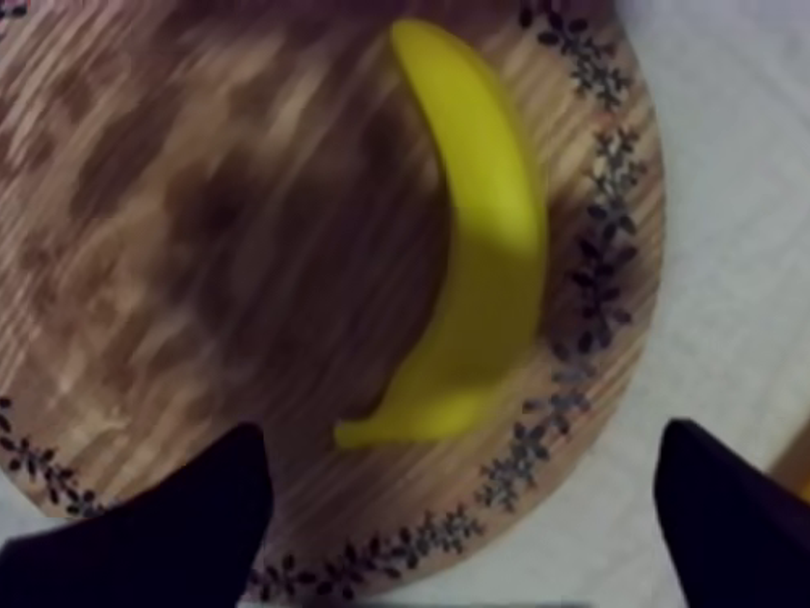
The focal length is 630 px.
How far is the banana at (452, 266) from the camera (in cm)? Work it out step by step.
Physical span: about 12.7 cm
Endpoints: (428, 441), (481, 58)
Span in pixels = sqrt((481 - 428)^2 + (441 - 58)^2) = 387 px
Depth = focal length * physical span / span in pixels = 630 * 12.7 / 387 = 20.7 cm
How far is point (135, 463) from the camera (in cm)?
21.6
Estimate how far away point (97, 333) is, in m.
0.20
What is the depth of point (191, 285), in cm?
20.7
